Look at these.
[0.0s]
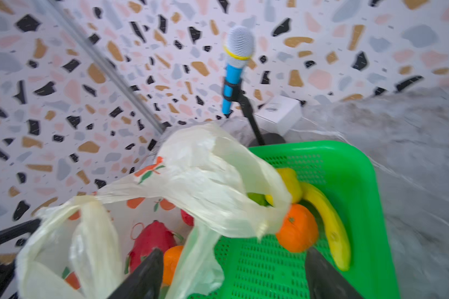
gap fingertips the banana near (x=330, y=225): 251mm.
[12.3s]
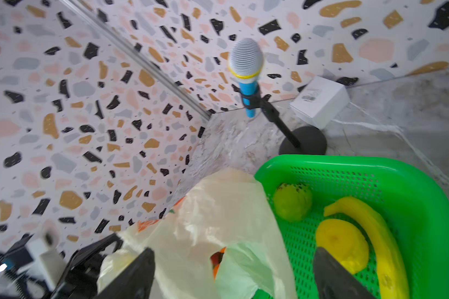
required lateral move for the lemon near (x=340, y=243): Right.
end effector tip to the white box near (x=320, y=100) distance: 405mm.
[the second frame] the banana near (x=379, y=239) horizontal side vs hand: Right.
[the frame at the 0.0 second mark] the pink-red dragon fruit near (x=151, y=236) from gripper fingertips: 331mm.
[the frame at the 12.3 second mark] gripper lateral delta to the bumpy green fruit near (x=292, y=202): 107mm to the right.
